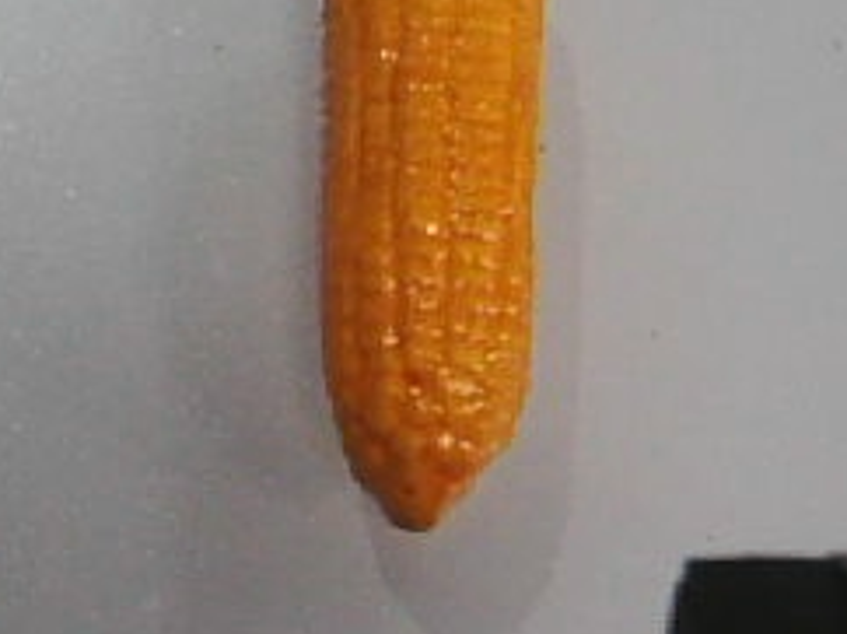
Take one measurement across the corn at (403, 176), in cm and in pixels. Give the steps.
True size ~ 3.9 cm
Edges: (324, 175), (541, 178)
Size in pixels = sqrt((541 - 324)**2 + (178 - 175)**2) = 217 px
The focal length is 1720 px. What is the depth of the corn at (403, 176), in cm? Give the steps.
Depth = focal length * true size / size in pixels = 1720 * 3.9 / 217 = 30.9 cm
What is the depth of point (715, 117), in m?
0.352
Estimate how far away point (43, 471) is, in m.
0.324
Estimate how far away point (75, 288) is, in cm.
33.8
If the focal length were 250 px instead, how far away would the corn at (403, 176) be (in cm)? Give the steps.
Depth = focal length * true size / size in pixels = 250 * 3.9 / 217 = 4.5 cm
